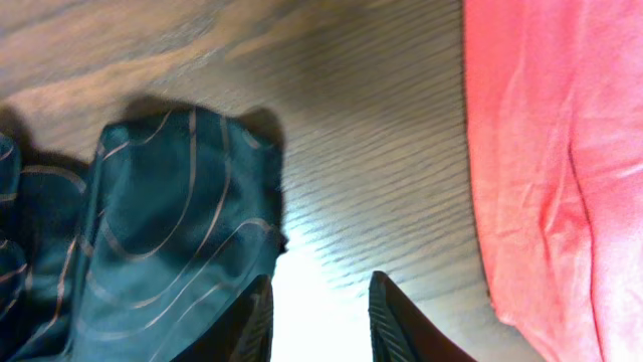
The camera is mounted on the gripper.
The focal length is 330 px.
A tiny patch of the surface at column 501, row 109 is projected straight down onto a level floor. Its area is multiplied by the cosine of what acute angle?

7°.

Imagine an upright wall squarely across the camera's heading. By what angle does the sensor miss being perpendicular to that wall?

11°.

